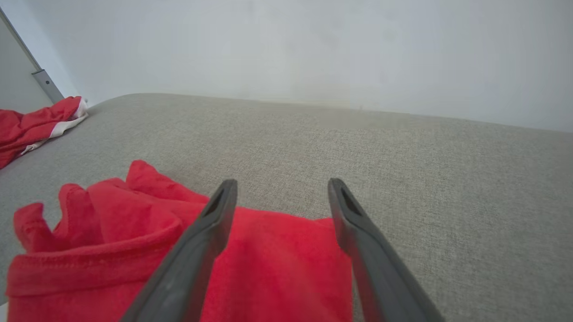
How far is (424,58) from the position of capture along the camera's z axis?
37.7 cm

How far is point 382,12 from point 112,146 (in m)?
0.448

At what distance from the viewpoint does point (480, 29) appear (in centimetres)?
32.4

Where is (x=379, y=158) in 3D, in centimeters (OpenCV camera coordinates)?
(9.0, -0.2, 22.1)

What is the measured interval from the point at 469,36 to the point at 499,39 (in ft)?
0.133

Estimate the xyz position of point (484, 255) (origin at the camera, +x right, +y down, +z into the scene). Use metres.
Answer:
(0.125, 0.059, 0.138)

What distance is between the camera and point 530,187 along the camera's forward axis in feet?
0.578

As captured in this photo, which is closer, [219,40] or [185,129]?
[185,129]

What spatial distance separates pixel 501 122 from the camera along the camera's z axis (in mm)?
380

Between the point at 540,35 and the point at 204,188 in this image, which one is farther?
the point at 540,35

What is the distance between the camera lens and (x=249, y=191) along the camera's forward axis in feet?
0.664

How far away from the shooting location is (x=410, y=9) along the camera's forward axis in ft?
1.132

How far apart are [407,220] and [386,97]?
1.112 feet

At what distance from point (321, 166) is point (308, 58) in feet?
1.042

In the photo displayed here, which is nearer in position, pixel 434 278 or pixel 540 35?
pixel 434 278

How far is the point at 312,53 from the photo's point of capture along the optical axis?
448mm

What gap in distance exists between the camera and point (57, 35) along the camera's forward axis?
72.9cm

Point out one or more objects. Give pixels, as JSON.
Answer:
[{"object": "garment", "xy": [108, 236]}]
